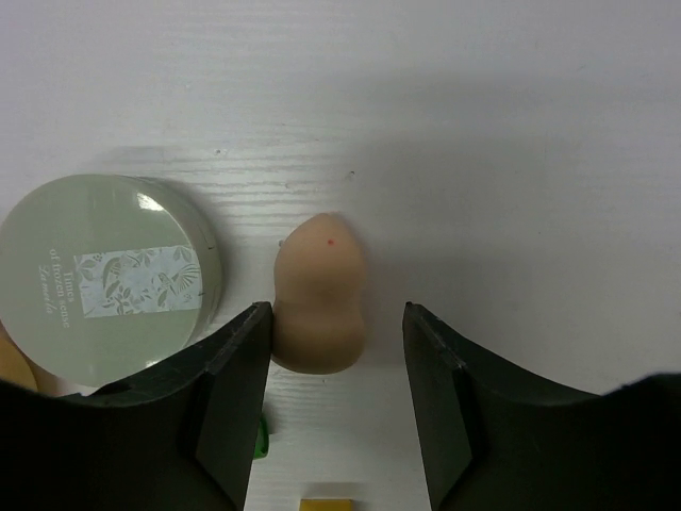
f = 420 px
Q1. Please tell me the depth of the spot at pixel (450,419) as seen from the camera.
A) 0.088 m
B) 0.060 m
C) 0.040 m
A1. A) 0.088 m

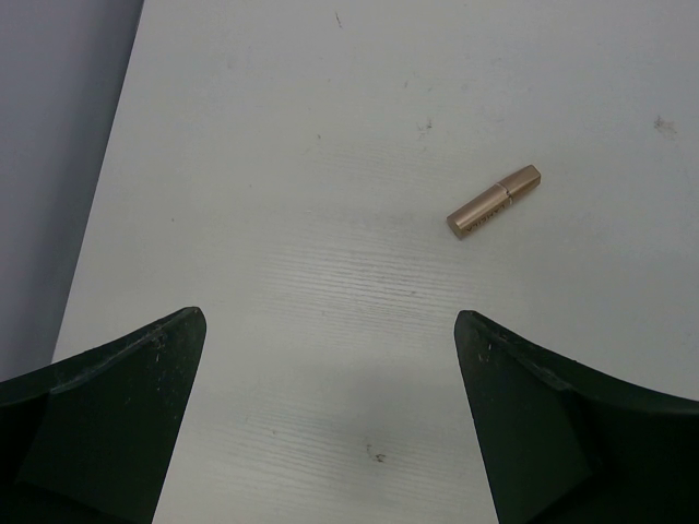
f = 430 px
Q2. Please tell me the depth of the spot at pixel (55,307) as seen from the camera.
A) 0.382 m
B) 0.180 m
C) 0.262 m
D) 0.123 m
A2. A) 0.382 m

